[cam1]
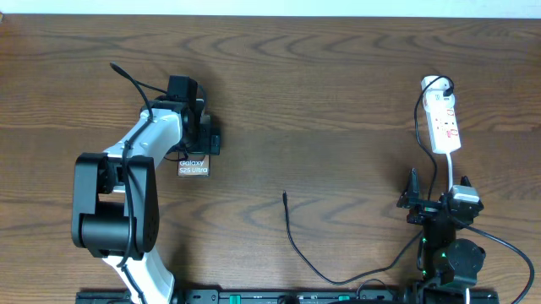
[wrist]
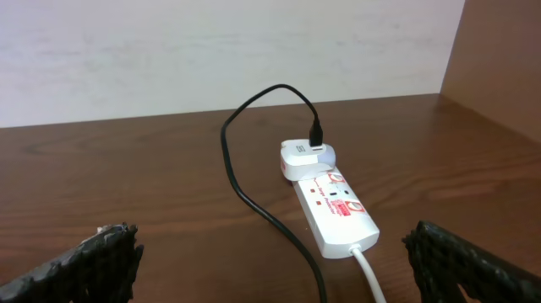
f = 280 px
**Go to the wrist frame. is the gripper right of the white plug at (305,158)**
No

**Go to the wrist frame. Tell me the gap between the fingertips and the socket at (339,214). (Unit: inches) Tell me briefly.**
It's 8.5 inches.

